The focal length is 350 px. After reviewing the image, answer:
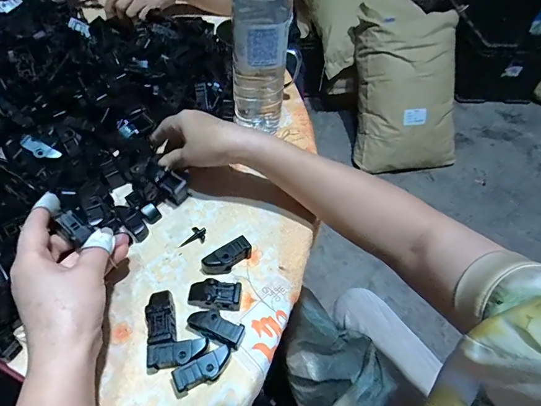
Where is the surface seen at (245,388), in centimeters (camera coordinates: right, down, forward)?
(-2.1, 15.4, 29.3)

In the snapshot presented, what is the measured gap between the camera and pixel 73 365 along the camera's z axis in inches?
8.78

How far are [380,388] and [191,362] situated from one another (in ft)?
1.217

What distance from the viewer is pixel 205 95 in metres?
0.452

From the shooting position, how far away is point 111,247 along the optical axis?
0.292 meters

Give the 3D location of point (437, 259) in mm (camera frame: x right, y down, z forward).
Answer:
(159, 53, 335)

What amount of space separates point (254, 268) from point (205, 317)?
0.245 ft

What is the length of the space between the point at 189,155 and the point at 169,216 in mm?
74

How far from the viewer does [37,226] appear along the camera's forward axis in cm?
27.3

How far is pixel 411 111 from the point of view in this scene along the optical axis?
1465 mm

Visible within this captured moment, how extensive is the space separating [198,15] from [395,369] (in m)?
0.711

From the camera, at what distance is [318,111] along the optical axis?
6.268ft

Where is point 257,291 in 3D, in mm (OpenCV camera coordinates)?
(-12, 86, 343)

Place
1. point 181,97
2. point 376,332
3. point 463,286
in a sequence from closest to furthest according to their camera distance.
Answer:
point 463,286 < point 181,97 < point 376,332

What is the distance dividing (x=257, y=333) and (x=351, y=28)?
1.498m

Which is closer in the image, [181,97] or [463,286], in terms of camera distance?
[463,286]

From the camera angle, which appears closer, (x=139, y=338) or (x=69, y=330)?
(x=69, y=330)

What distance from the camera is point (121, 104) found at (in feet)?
1.411

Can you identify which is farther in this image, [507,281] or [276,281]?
[276,281]

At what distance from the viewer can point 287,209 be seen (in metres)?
0.415

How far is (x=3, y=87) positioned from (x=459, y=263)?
52.0cm

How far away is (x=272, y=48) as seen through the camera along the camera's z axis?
38.7 centimetres

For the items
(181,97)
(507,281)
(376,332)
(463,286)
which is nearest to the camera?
(507,281)
